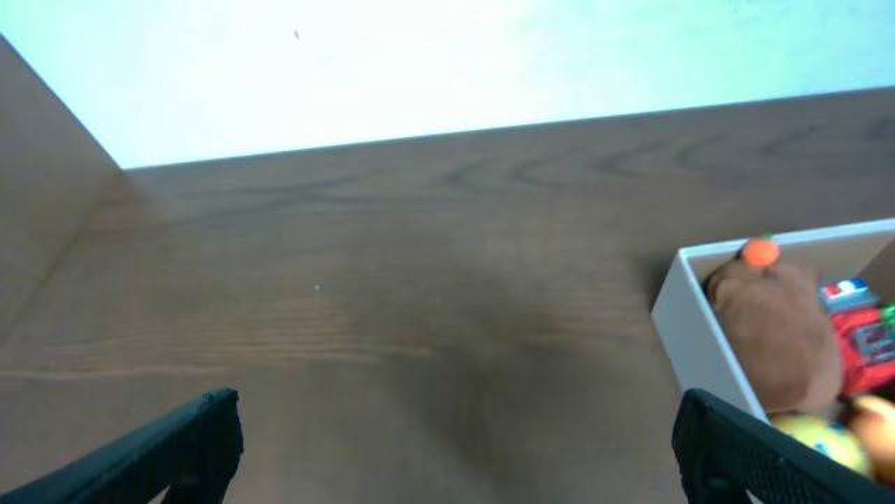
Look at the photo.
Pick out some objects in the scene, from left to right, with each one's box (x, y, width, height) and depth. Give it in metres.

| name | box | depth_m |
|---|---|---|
| white box | [652, 218, 243, 203] | 0.341 |
| brown plush toy | [708, 259, 134, 154] | 0.317 |
| orange toy | [741, 235, 39, 34] | 0.342 |
| yellow green ball | [771, 414, 102, 63] | 0.293 |
| red toy | [829, 307, 66, 88] | 0.343 |

